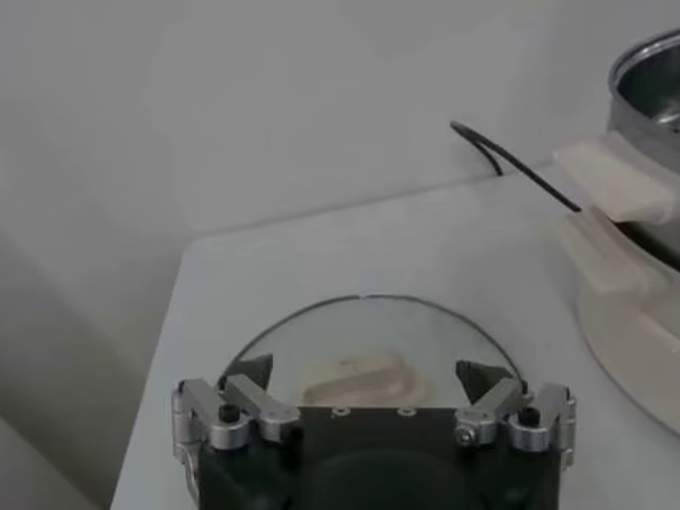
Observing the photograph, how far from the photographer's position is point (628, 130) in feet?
0.90

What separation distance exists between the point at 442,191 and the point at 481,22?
0.21 m

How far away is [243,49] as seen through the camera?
1.642 feet

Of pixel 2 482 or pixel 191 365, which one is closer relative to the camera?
pixel 191 365

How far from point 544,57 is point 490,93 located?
72 millimetres

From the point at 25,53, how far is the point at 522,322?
1.891 ft

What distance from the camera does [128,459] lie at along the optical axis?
388 mm

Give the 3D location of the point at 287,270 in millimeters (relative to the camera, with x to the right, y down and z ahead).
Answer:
(-62, 19, 540)

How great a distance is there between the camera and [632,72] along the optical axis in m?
0.33

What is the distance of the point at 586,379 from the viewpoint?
36.6cm

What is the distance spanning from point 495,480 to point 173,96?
520mm

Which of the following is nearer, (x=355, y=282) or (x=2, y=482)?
(x=355, y=282)

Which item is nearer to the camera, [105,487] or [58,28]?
[58,28]

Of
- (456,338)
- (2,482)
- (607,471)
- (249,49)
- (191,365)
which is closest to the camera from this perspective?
(607,471)

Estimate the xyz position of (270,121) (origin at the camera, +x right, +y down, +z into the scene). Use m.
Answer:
(-0.083, -0.161, 0.550)

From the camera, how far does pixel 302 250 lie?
56.7 cm

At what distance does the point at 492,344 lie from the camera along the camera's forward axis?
1.327 ft

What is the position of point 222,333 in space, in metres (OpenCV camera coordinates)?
(-0.124, 0.083, 0.481)

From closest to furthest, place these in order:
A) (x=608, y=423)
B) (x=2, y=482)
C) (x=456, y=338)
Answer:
(x=608, y=423), (x=456, y=338), (x=2, y=482)

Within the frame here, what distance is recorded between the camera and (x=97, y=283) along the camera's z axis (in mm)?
656

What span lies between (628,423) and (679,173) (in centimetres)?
19.3

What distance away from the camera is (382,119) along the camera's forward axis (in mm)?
563
